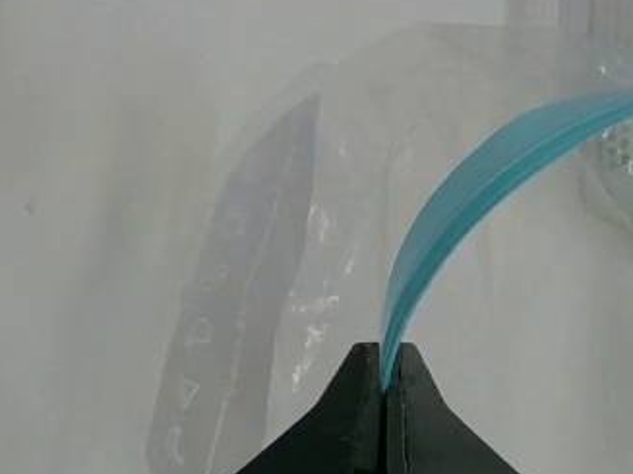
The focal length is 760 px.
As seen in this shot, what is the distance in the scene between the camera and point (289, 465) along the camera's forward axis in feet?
0.285

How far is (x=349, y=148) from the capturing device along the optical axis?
1.317ft

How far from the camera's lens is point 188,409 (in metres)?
0.331

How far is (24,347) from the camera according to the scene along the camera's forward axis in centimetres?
30.5

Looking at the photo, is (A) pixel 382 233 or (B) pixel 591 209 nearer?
(A) pixel 382 233

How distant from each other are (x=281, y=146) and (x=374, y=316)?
0.097m

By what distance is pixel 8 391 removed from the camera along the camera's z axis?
299 mm

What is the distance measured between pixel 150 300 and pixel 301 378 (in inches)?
3.10

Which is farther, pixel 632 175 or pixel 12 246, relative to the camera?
pixel 632 175

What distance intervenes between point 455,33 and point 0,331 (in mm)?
310

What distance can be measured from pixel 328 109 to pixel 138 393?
0.577ft

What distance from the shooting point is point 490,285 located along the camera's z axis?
0.435m

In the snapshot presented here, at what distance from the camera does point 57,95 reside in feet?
1.096

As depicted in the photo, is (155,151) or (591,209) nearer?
(155,151)

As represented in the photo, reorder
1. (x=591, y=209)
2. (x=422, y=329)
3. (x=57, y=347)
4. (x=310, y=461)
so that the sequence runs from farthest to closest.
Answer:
(x=591, y=209) → (x=422, y=329) → (x=57, y=347) → (x=310, y=461)

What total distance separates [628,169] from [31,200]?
13.26 inches

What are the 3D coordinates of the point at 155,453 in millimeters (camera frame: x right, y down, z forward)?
(-67, 91, 320)

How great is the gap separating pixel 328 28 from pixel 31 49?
155 millimetres

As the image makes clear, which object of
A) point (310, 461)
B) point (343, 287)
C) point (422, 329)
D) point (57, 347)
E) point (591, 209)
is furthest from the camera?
point (591, 209)

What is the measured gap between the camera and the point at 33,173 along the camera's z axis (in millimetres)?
322

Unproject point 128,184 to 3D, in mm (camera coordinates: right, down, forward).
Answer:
(-82, -23, 341)

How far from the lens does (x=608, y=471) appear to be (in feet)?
1.484

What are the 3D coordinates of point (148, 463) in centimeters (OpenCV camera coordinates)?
(-7.0, 9.5, 31.8)
